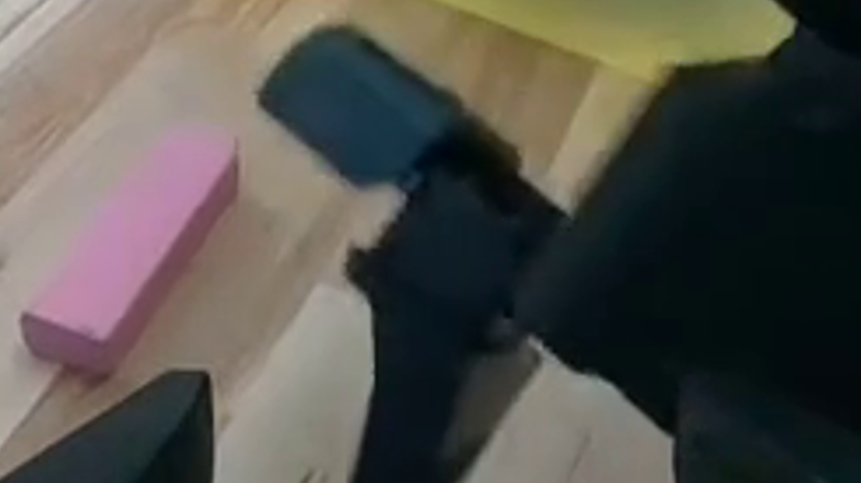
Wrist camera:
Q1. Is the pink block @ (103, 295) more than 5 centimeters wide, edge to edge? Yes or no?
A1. no

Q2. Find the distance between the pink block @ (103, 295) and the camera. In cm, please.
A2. 27.3 centimeters

